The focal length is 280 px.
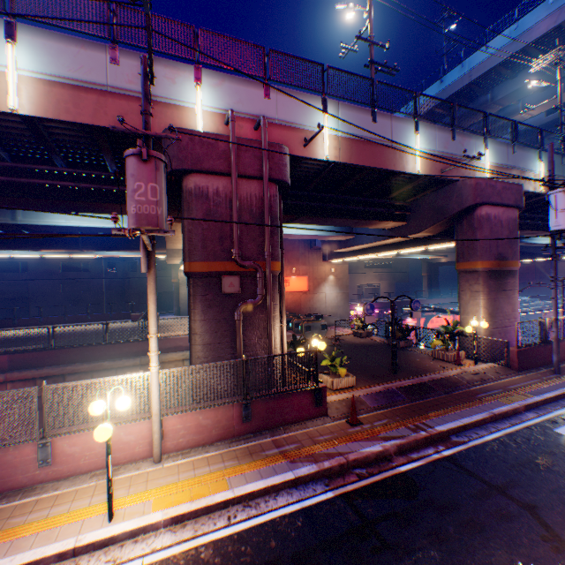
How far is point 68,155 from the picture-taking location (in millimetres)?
10898

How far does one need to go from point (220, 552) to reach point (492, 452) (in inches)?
274

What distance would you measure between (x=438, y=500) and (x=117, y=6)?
15.7 meters

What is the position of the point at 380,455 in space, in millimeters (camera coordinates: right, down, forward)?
(2494, 4435, 7223)

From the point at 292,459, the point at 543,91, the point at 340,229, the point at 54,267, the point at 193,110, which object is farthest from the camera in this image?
the point at 54,267

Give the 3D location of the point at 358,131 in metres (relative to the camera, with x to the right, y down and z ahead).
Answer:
(3.31, -6.57, 12.26)

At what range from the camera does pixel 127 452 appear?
22.8ft

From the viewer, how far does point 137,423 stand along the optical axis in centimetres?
704

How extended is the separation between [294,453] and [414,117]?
1502cm

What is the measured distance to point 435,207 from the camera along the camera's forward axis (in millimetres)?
15805

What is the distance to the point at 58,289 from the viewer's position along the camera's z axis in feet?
137

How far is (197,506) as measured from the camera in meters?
5.58

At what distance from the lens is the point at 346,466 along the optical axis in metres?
6.84

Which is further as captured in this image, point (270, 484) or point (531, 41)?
point (531, 41)

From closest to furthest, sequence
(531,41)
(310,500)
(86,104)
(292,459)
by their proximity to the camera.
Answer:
(310,500) < (292,459) < (86,104) < (531,41)

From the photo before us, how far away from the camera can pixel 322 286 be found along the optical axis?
30.5m

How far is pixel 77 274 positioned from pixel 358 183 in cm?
4489

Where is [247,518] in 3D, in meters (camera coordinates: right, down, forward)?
(-0.68, 4.60, 5.50)

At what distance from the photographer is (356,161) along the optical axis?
482 inches

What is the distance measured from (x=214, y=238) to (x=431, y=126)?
1229cm

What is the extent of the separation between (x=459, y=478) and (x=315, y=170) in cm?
1216

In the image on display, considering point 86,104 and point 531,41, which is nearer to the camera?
point 86,104
